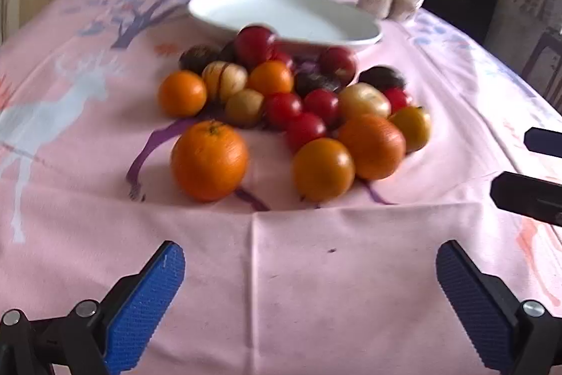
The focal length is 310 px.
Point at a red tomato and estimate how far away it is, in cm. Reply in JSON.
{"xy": [307, 128], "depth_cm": 20.7}
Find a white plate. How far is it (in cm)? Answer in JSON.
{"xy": [307, 19], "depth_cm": 43.2}
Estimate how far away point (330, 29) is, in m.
0.42
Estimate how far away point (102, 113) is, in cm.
20.7
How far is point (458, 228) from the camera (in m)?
0.19
